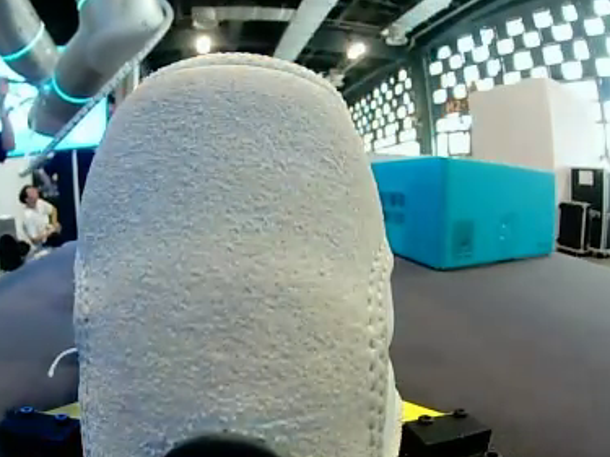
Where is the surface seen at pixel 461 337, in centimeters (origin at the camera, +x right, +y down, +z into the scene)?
(11.9, 7.6, 22.7)

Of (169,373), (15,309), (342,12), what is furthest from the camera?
(342,12)

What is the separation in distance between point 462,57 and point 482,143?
175.7 cm

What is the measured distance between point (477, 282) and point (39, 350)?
0.433 meters

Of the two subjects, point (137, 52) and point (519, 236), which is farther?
point (519, 236)

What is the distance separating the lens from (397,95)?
695.7cm

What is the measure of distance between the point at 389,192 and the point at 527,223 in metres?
0.236

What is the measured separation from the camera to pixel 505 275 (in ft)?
1.240

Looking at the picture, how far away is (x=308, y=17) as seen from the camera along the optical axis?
5605 millimetres

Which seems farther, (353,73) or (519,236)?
(353,73)

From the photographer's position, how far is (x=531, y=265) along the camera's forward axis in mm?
422

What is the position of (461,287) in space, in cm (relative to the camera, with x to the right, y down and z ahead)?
(17.3, 5.8, 34.5)

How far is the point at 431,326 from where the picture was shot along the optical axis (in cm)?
24.9

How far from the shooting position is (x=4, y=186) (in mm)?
2742

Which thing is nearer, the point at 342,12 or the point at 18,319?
the point at 18,319

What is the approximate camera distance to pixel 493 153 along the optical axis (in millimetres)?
5014

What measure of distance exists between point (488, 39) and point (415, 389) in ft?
22.093

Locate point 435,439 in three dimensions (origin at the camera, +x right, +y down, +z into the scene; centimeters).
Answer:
(3.2, 4.6, 6.3)

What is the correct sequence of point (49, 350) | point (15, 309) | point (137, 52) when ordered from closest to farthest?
point (49, 350) < point (15, 309) < point (137, 52)

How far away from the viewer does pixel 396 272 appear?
413 mm

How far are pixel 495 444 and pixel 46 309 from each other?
386mm

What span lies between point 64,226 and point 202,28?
5.003 meters

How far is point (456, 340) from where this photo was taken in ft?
0.724
